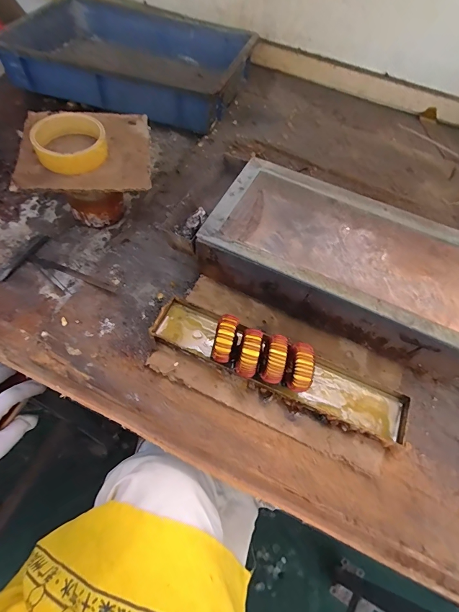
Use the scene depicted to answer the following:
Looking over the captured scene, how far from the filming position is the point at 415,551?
0.32 m

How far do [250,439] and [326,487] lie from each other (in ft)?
0.29

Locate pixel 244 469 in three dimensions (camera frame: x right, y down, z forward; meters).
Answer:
(0.016, 0.172, 0.344)

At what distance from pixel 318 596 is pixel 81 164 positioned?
1176 millimetres

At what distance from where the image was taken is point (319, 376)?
39.6cm

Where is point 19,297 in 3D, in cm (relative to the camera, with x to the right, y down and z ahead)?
(-28.7, -1.2, 45.0)

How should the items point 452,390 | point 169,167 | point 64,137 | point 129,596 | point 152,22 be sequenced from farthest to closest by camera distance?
point 152,22 → point 169,167 → point 64,137 → point 452,390 → point 129,596

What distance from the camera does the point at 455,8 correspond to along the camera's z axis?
24.40 inches

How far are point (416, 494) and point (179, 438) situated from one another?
10.05 inches

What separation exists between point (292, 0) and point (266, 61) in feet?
0.35

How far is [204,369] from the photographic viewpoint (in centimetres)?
39.3

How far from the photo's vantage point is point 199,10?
0.77 meters

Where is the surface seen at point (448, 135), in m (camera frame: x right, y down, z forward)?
(0.452, -0.352, 0.719)

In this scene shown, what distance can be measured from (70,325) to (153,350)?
112 millimetres

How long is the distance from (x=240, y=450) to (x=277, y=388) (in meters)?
0.08

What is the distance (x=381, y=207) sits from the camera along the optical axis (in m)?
0.43

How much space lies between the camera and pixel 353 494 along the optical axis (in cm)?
33.8

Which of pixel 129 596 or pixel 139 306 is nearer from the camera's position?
pixel 129 596

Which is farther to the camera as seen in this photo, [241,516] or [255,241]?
[241,516]

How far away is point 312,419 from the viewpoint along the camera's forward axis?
0.37 metres

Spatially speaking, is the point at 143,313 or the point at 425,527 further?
the point at 143,313

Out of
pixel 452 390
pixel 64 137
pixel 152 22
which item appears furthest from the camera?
pixel 152 22

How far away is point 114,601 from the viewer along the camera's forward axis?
311mm
